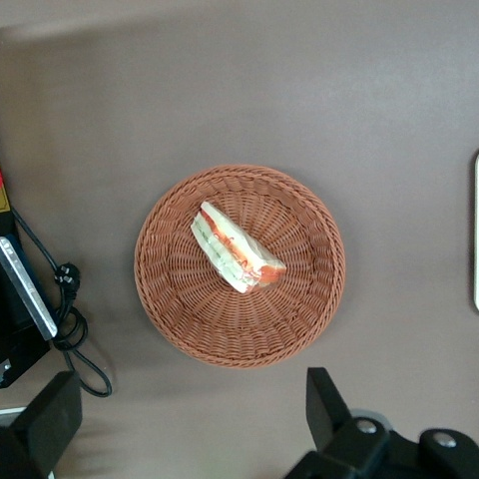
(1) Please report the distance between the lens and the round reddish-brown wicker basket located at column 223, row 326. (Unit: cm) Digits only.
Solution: 60.1
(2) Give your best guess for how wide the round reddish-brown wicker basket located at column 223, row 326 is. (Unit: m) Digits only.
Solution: 0.289
